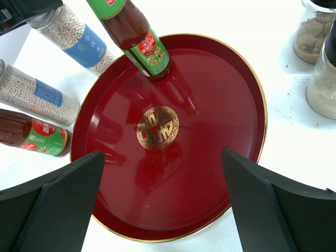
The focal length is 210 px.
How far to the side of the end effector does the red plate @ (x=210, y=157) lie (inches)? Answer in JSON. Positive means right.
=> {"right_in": 2.3}
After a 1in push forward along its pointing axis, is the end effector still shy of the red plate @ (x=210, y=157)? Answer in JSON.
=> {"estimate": true}
